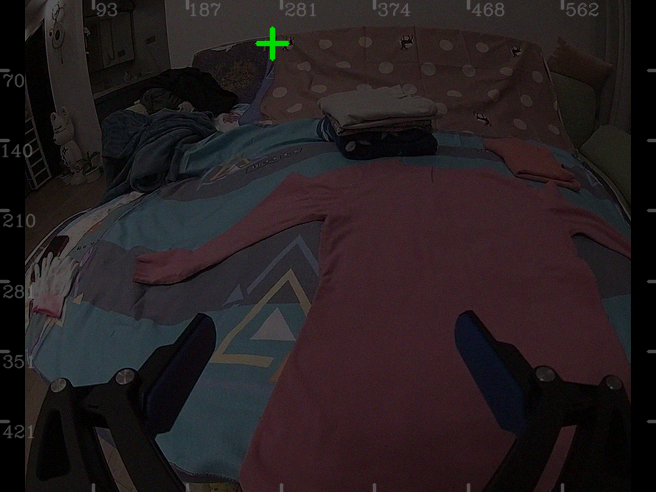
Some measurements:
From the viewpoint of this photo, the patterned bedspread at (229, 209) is 52.8 cm away.
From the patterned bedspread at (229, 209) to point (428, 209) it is 36.1 cm.
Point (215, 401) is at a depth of 19.3 cm.
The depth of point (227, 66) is 127.2 cm.
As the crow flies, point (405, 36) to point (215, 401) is 154.0 cm.
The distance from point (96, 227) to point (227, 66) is 116.4 cm.
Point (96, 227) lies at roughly 57.5 cm from the camera.
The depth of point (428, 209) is 38.7 cm.
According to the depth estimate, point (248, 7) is 119.1 cm from the camera.
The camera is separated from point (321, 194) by 43.8 cm.
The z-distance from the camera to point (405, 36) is 110.0 cm.
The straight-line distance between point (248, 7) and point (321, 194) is 157.4 cm.
